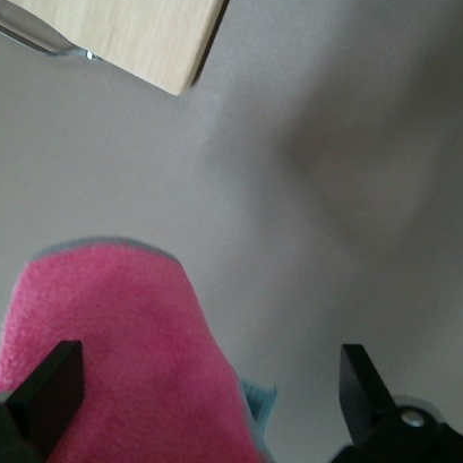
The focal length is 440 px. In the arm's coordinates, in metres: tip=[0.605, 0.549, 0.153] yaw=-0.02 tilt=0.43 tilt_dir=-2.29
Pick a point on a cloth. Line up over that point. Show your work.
Cloth: at (166, 400)
Going straight down, the gripper lands at: (215, 352)
Gap right in the picture ~ -0.009 m
Gap up in the picture ~ -0.003 m
Picture right, in the arm's axes = (cos(yaw), sin(yaw)) = (cos(-0.02), sin(-0.02)) = (1.000, -0.020)
Picture up, in the arm's axes = (-sin(yaw), cos(yaw)) = (0.020, 1.000)
Move = gap right * picture right + gap up * picture up = -0.009 * (1.000, -0.020) + (-0.003) * (0.020, 1.000) = (-0.009, -0.003) m
Target = tip + move = (0.605, 0.549) + (-0.009, -0.003) = (0.596, 0.546) m
Distance to move = sqrt((-0.009)**2 + (-0.003)**2) = 0.009 m
Lined up already (within 0.02 m)? 0.009 < 0.02, so yes
